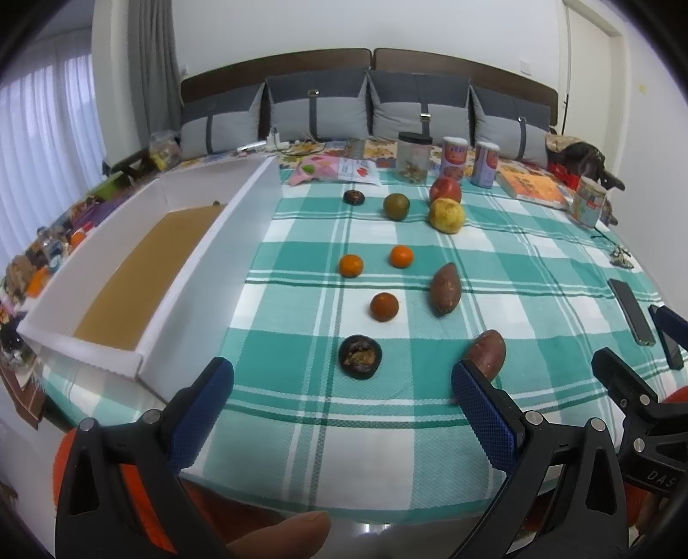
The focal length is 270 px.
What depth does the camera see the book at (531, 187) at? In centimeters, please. 56.3 cm
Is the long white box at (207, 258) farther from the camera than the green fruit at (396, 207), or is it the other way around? the green fruit
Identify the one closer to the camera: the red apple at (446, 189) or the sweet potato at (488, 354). the sweet potato
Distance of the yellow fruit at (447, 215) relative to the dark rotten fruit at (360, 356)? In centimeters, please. 28.6 cm
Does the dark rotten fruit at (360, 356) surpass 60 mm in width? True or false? false
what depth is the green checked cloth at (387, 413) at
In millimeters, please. 213 mm
